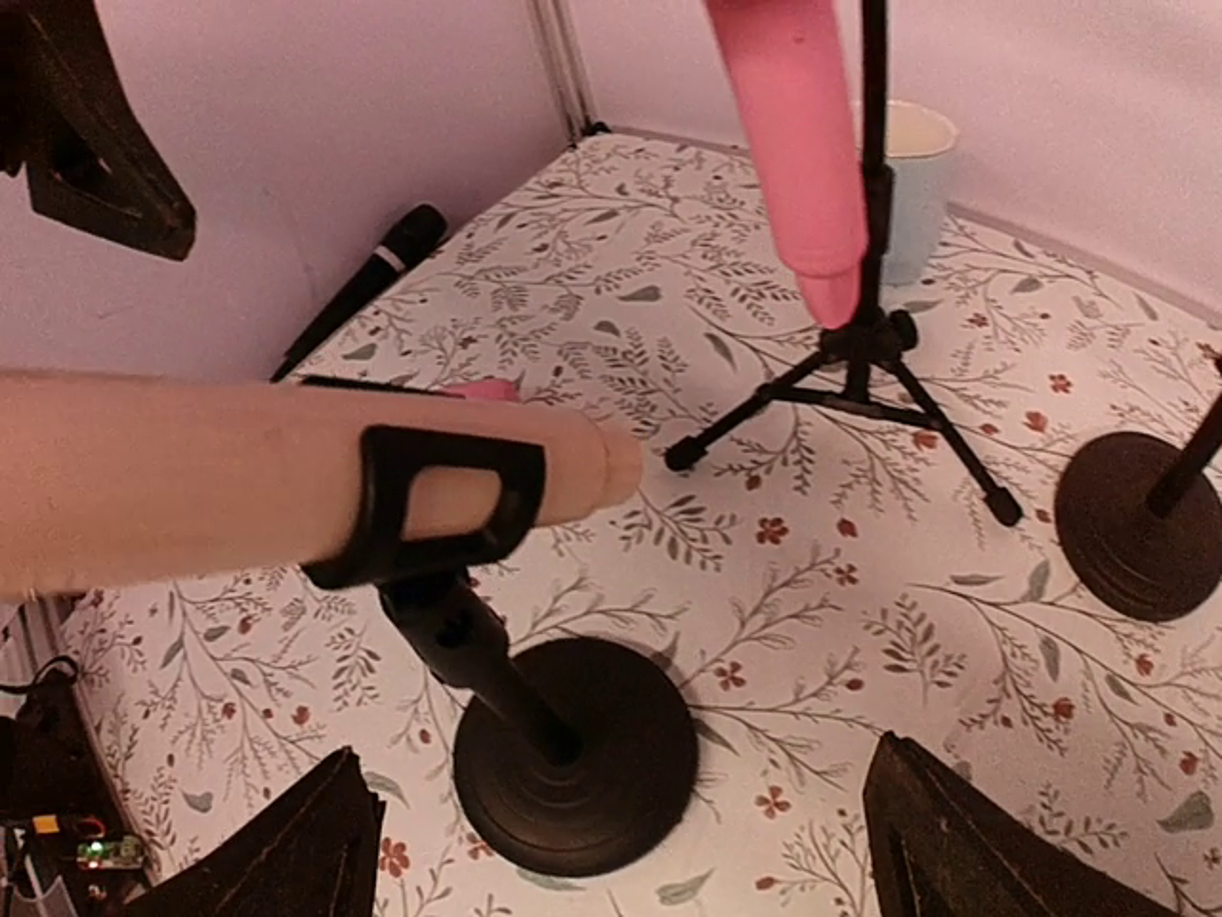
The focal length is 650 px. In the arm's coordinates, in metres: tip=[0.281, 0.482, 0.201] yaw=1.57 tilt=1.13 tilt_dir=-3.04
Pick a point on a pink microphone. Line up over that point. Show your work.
Pink microphone: at (783, 56)
Where the gripper would land: (712, 852)
Offset right in the picture ≈ 0.054 m
Offset up in the picture ≈ 0.142 m
Picture right, in the arm's axes = (cos(yaw), sin(yaw)) = (cos(1.57), sin(1.57)) = (0.001, 1.000)
Picture up, in the arm's axes = (-sin(yaw), cos(yaw)) = (-1.000, 0.001)
Move = offset right · picture right + offset up · picture up = 0.054 · (0.001, 1.000) + 0.142 · (-1.000, 0.001) = (-0.142, 0.054) m
Goal = tip + move = (0.281, 0.482) + (-0.142, 0.054) = (0.139, 0.536) m
Length of the move = √((-0.142)² + 0.054²) = 0.152 m
Already lined up (within 0.02 m)? 0.152 ≥ 0.02, so no
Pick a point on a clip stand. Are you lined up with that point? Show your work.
Clip stand: at (1138, 511)
Where the gripper would land: (712, 852)
Offset right in the picture ≈ 0.239 m
Offset up in the picture ≈ 0.118 m
Picture right, in the arm's axes = (cos(yaw), sin(yaw)) = (cos(1.57), sin(1.57)) = (0.001, 1.000)
Picture up, in the arm's axes = (-sin(yaw), cos(yaw)) = (-1.000, 0.001)
Move = offset right · picture right + offset up · picture up = 0.239 · (0.001, 1.000) + 0.118 · (-1.000, 0.001) = (-0.118, 0.239) m
Goal = tip + move = (0.281, 0.482) + (-0.118, 0.239) = (0.163, 0.721) m
Length of the move = √((-0.118)² + 0.239²) = 0.267 m
Lined up (within 0.02 m)? 0.267 ≥ 0.02, so no
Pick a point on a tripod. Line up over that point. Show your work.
Tripod: at (875, 339)
Where the gripper would land: (712, 852)
Offset right in the picture ≈ 0.105 m
Offset up in the picture ≈ 0.205 m
Picture right, in the arm's axes = (cos(yaw), sin(yaw)) = (cos(1.57), sin(1.57)) = (0.001, 1.000)
Picture up, in the arm's axes = (-sin(yaw), cos(yaw)) = (-1.000, 0.001)
Move = offset right · picture right + offset up · picture up = 0.105 · (0.001, 1.000) + 0.205 · (-1.000, 0.001) = (-0.205, 0.105) m
Goal = tip + move = (0.281, 0.482) + (-0.205, 0.105) = (0.076, 0.587) m
Length of the move = √((-0.205)² + 0.105²) = 0.230 m
Already lined up (within 0.02 m)? 0.230 ≥ 0.02, so no
